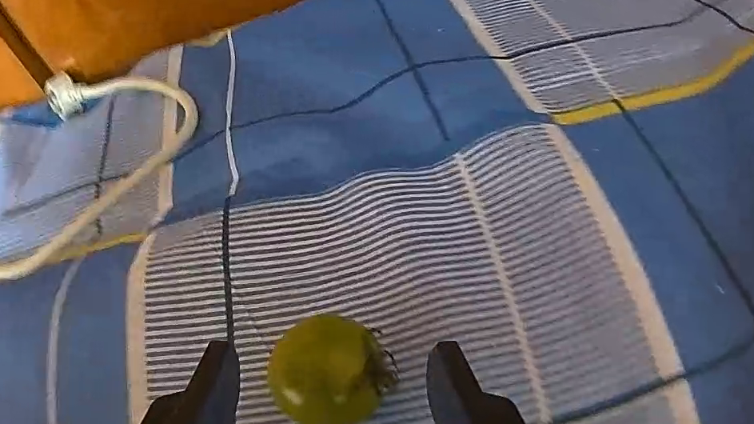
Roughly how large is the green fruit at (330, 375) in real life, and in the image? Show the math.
Actual size ≈ 3.3 cm
Edge pixels: (278, 339), (378, 408)
Size in pixels = √((378 − 278)² + (408 − 339)²) = 121 px
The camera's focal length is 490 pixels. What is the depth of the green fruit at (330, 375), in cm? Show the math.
Depth = focal length × actual size / size in pixels = 490 × 3.3 / 121 = 13.4 cm
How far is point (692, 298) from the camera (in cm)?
12.0
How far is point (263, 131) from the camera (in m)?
0.224
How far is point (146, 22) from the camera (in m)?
0.306
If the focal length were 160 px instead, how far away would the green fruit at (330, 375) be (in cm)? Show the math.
Depth = focal length × actual size / size in pixels = 160 × 3.3 / 121 = 4.4 cm
